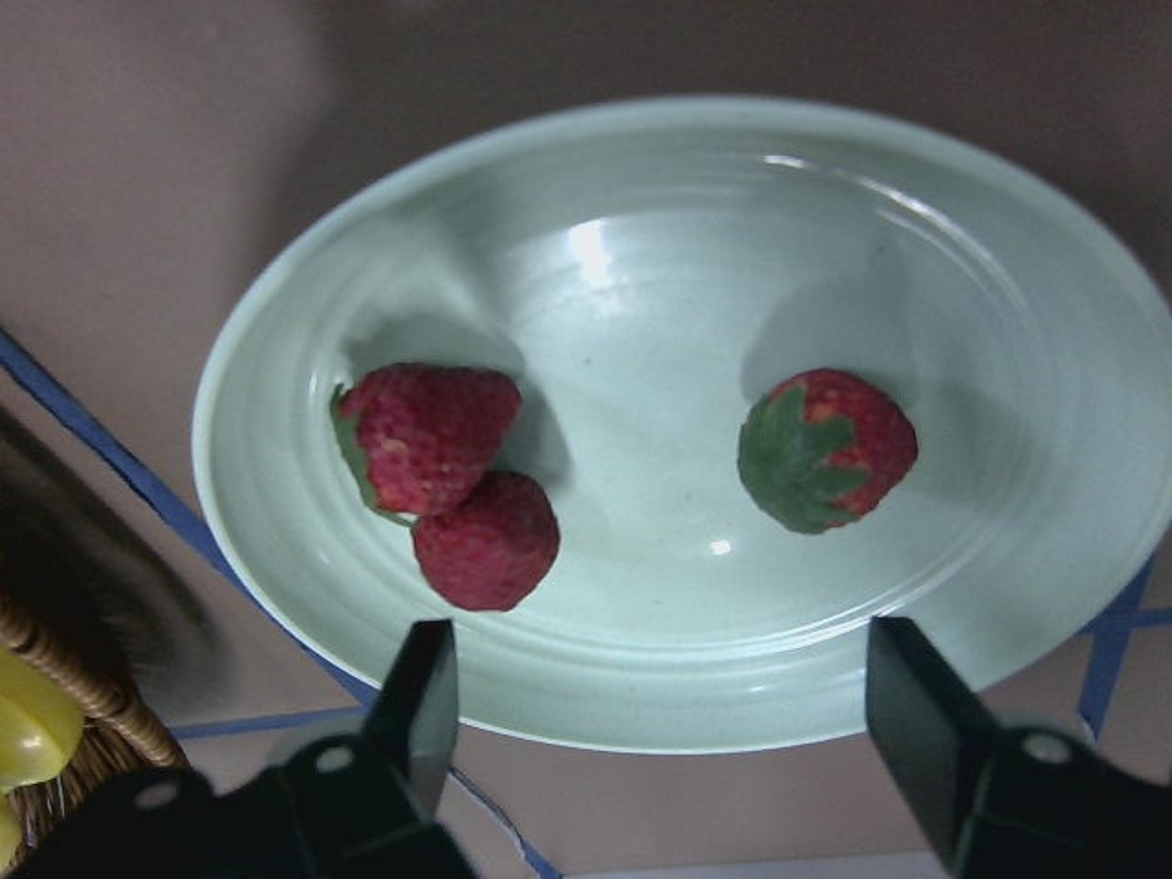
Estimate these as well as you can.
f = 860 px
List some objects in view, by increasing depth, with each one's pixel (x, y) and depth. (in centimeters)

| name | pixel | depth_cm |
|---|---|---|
| white oval plate | [645, 271] | 15.3 |
| red strawberry | [416, 438] | 15.5 |
| red strawberry | [819, 451] | 15.5 |
| red strawberry | [491, 550] | 18.1 |
| brown wicker basket | [121, 733] | 22.6 |
| yellow fruit | [41, 727] | 22.9 |

